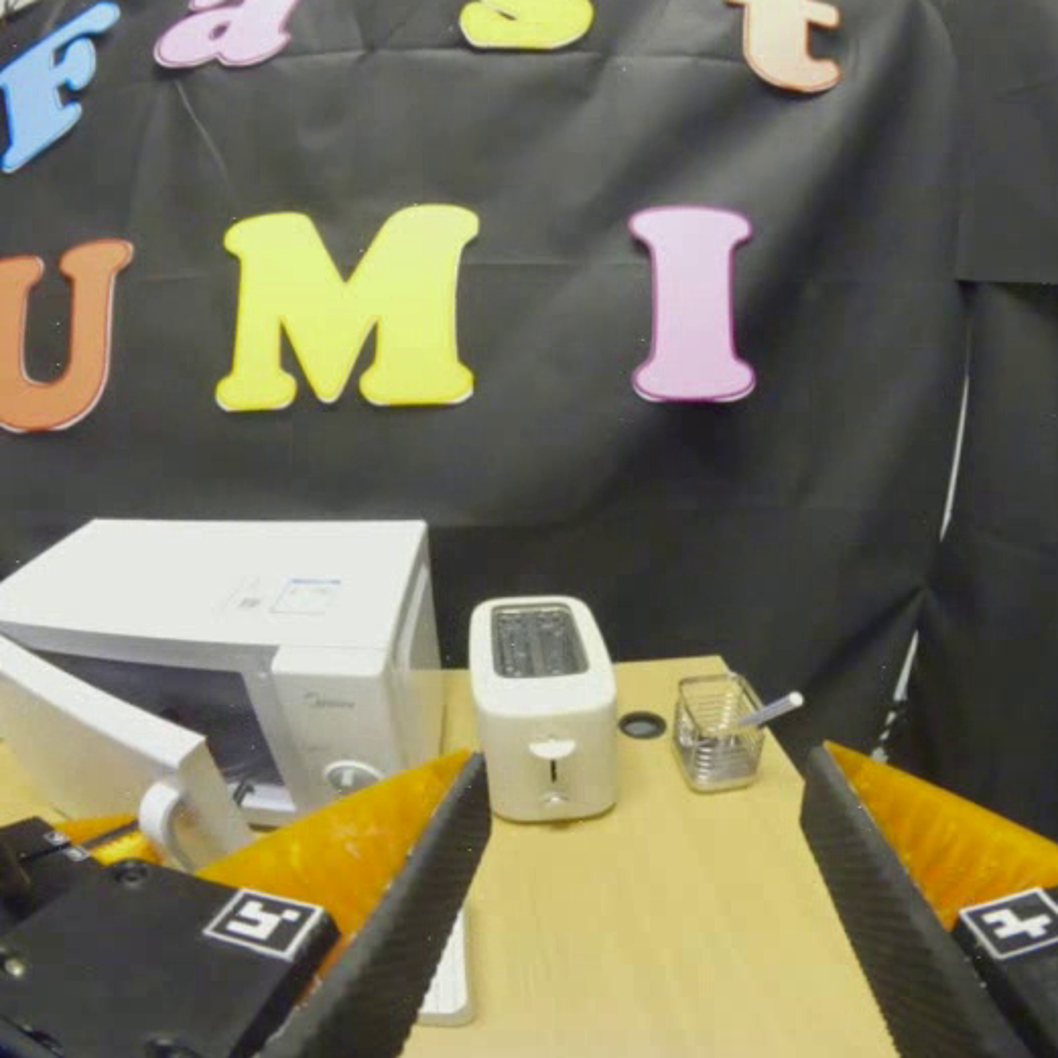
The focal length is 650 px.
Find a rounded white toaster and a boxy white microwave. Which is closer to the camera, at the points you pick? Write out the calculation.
Rounded white toaster: pixel (543, 707), depth ≈ 50.6 cm
Boxy white microwave: pixel (242, 656), depth ≈ 39.5 cm
Depths: 39.5 < 50.6
Answer: boxy white microwave
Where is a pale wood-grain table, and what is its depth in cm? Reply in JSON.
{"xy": [638, 981], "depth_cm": 36.1}
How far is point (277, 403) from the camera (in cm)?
77.5
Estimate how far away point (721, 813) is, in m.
0.56
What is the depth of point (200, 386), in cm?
73.3
